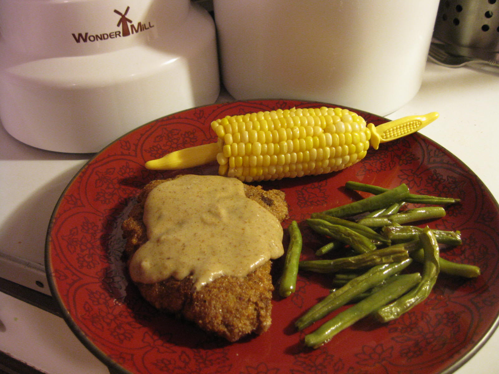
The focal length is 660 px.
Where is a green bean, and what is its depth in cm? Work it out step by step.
Location: (361, 309)
Edges: (306, 344), (419, 274)
Span in the image = √((419 - 306)² + (344 - 274)²) = 133 px
Actual span ≈ 7.9 cm
Depth = focal length · actual span / span in the image = 660 · 7.9 / 133 = 39.2 cm
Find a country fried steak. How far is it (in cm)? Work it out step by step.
Location: (218, 294)
Edges: (122, 226), (270, 315)
Span in the image = √((270 - 122)² + (315 - 226)²) = 173 px
Actual span ≈ 10.3 cm
Depth = focal length · actual span / span in the image = 660 · 10.3 / 173 = 39.3 cm
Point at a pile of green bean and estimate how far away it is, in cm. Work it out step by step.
Location: (373, 258)
Edges: (283, 296), (458, 201)
Span in the image = √((458 - 283)² + (296 - 201)²) = 199 px
Actual span ≈ 12.5 cm
Depth = focal length · actual span / span in the image = 660 · 12.5 / 199 = 41.5 cm
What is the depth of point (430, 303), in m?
0.400
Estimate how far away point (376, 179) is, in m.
0.486
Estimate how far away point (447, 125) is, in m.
0.548
